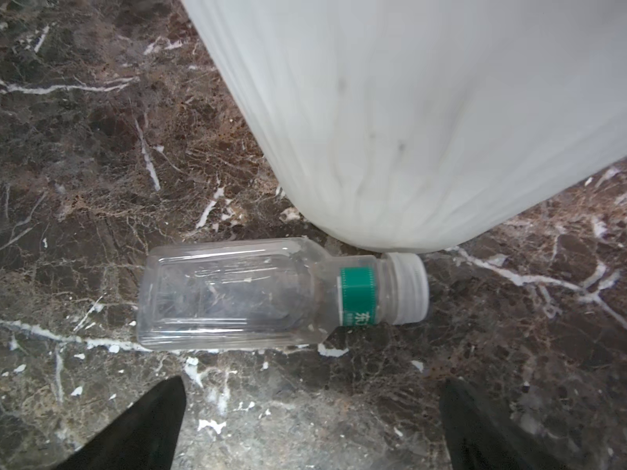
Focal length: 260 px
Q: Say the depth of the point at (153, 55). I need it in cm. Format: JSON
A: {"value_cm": 29.0}
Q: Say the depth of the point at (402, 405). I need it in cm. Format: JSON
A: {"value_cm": 16.8}
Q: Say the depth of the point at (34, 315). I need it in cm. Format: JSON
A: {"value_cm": 21.1}
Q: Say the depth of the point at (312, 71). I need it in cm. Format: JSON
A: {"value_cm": 5.9}
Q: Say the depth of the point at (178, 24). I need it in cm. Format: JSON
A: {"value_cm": 30.2}
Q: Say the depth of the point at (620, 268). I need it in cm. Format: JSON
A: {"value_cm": 18.2}
